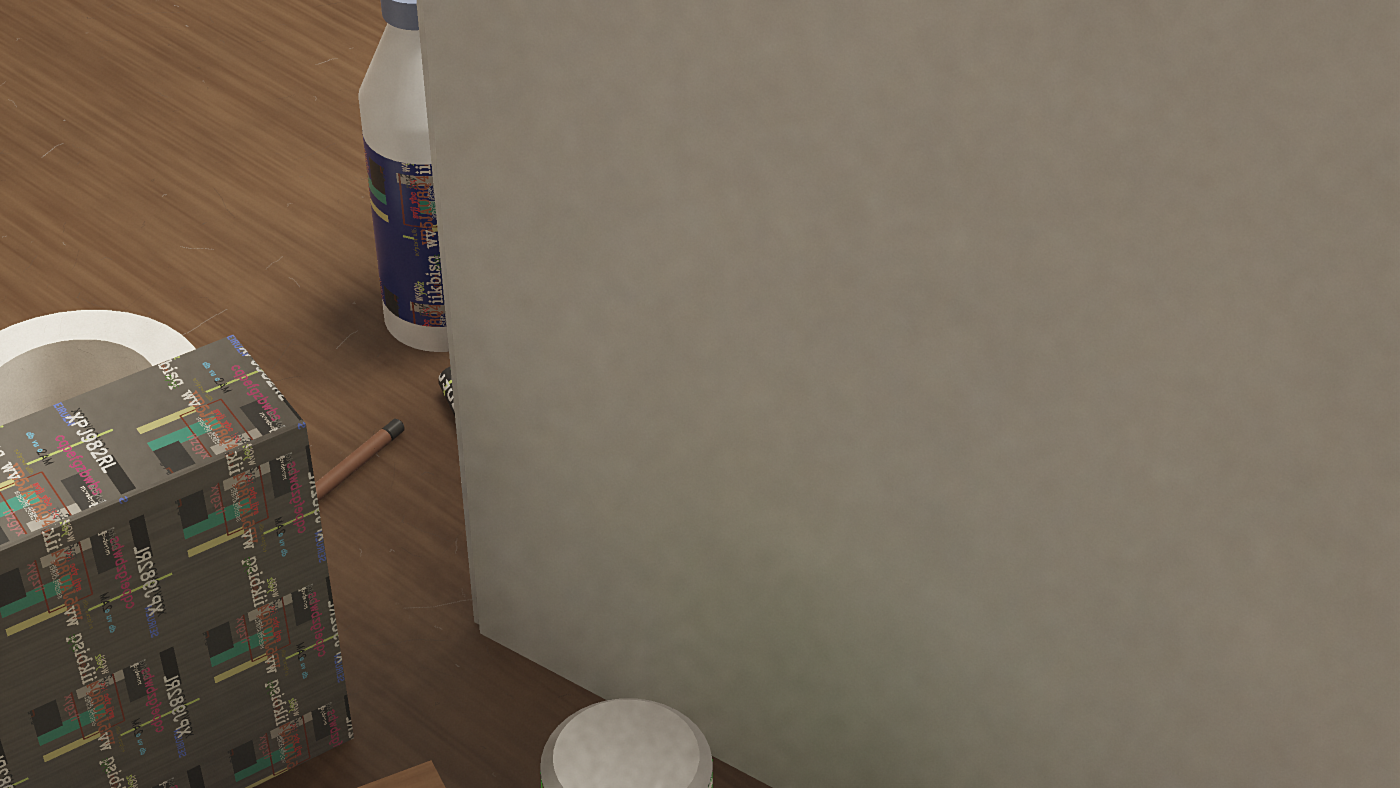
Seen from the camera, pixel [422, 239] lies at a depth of 1.000 m.
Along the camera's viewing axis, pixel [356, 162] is 1.155 m out.
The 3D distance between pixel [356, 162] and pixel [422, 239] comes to 0.171 m.
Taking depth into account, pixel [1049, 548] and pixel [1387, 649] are 0.106 m apart.
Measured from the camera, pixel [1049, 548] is 0.694 m away.
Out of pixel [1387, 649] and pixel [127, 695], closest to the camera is pixel [1387, 649].
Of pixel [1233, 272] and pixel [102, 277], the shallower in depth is pixel [1233, 272].
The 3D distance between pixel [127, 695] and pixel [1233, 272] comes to 0.413 m.
